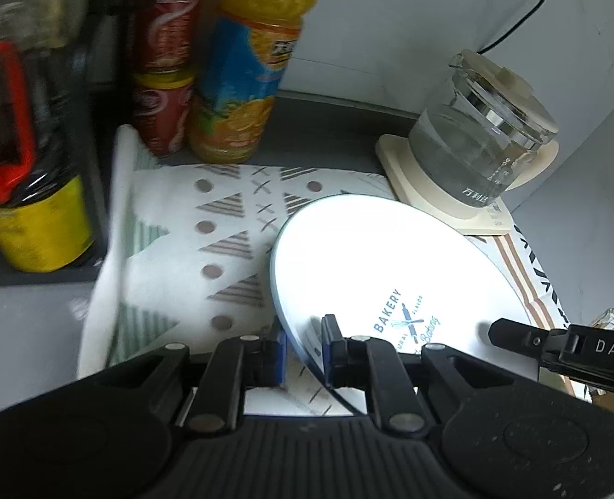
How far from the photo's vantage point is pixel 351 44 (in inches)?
14.15

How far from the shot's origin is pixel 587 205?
77.3 centimetres

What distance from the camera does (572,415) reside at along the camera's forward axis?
0.05 m

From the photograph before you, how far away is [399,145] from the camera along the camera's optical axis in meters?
0.46

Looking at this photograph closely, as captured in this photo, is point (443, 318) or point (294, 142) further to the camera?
point (294, 142)

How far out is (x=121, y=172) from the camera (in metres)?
0.23

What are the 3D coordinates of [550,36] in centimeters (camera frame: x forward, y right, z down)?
(38.4, 41.4, -35.8)

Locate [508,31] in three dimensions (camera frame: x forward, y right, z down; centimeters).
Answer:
(36.1, 29.5, -31.6)

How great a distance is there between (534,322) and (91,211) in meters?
0.52

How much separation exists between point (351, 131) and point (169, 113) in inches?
9.93

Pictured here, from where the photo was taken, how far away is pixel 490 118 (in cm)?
30.7

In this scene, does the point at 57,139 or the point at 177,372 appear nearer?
the point at 177,372

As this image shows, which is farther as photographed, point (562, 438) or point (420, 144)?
point (420, 144)

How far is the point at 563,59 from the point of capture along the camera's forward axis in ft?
1.43

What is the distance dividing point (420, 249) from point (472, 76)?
0.22m

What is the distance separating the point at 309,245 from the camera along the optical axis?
7.27 inches

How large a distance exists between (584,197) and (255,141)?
1.00 m
